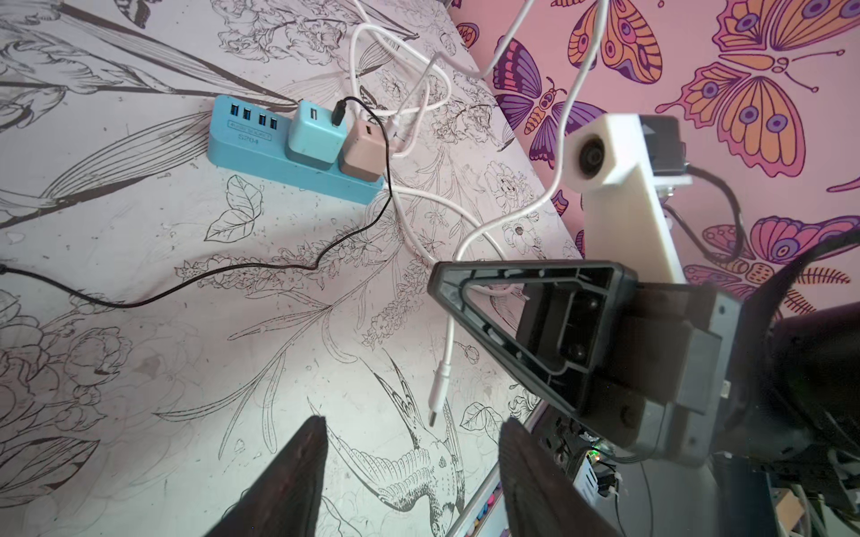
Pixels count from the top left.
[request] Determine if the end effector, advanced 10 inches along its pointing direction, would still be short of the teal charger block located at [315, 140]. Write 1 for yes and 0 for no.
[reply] 0
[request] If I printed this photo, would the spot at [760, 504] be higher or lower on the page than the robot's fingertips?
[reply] Lower
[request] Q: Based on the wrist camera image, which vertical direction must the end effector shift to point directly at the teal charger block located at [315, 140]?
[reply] Up
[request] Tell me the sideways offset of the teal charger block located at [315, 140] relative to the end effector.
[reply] 3.3 inches to the left
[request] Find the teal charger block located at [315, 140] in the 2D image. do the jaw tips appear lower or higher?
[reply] Lower
